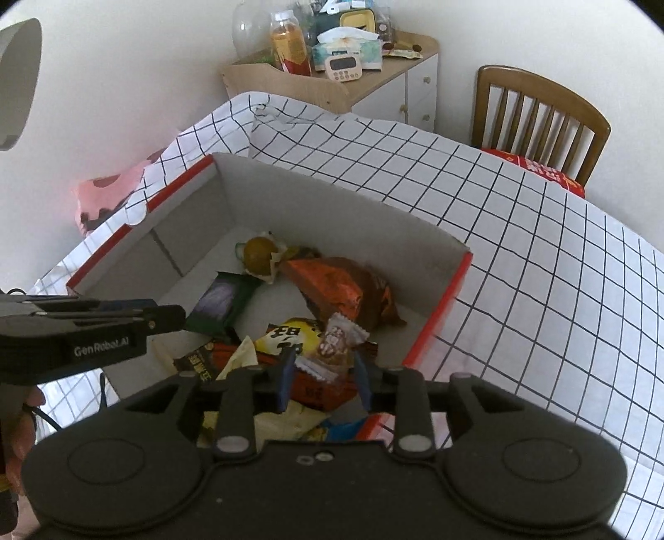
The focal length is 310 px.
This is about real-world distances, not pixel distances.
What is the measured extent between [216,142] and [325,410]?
0.45 m

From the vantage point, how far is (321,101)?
51.7 centimetres

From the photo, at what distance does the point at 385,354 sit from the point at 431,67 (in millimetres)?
929

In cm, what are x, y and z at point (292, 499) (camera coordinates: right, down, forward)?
(-0.6, 3.6, 4.2)

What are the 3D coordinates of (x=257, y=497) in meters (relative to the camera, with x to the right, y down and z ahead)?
(-0.012, 0.036, 0.042)

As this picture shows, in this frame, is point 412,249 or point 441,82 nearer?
point 412,249

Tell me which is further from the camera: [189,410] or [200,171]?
[200,171]

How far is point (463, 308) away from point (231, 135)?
0.43 metres

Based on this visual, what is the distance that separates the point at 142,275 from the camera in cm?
28.9

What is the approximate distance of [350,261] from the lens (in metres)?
0.25

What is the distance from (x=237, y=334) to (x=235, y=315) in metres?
0.02

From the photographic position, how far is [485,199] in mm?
357

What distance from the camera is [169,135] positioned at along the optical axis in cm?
57.1

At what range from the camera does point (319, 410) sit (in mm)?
191

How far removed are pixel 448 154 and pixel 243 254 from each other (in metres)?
0.34

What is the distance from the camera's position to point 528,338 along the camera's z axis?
0.25 meters

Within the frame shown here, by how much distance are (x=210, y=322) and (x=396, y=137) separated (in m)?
0.40

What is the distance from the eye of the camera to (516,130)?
2.592 feet

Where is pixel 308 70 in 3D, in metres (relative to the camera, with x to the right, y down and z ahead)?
(-0.037, -0.443, 0.535)

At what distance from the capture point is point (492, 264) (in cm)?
30.2

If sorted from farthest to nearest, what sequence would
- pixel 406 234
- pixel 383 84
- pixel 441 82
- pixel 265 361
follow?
pixel 441 82
pixel 383 84
pixel 406 234
pixel 265 361

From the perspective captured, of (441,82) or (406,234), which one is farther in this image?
(441,82)

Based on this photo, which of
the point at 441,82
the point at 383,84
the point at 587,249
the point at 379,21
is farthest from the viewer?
the point at 441,82
